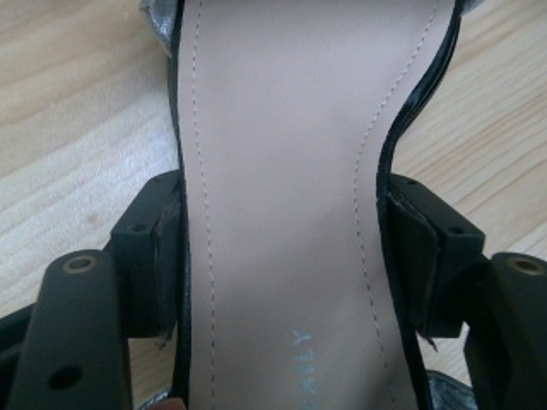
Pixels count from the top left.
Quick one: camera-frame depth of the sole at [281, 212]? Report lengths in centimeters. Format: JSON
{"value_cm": 8.8}
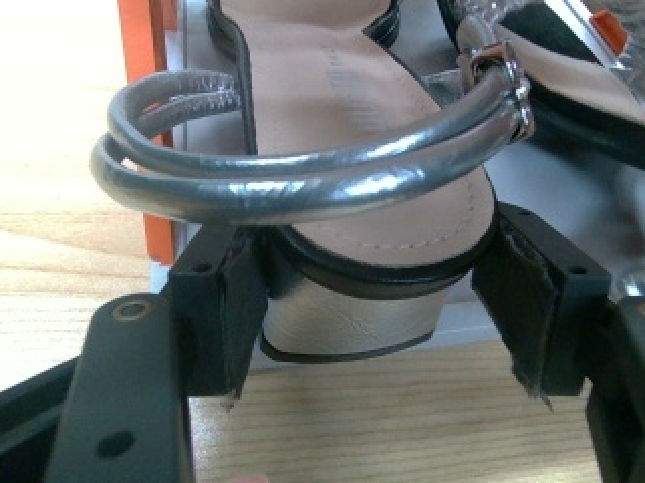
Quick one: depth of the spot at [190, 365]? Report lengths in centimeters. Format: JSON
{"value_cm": 7.6}
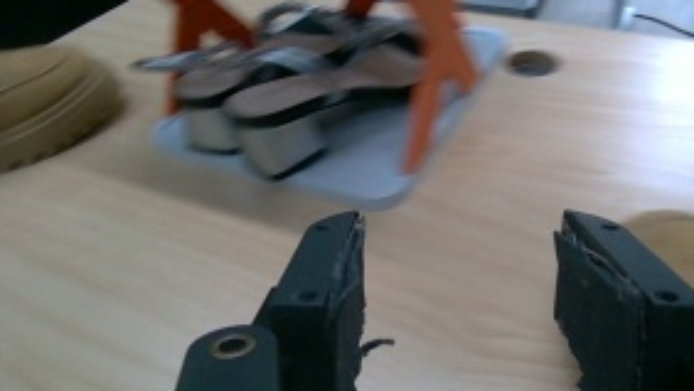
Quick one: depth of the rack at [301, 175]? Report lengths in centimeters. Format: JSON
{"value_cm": 40.5}
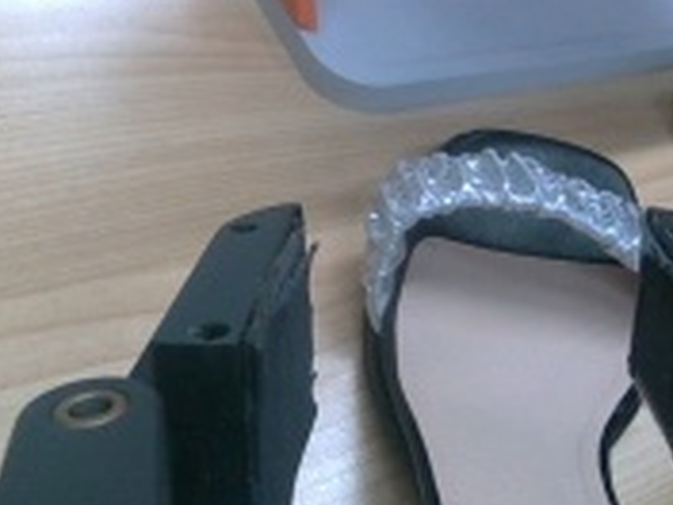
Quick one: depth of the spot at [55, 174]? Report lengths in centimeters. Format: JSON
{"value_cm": 24.4}
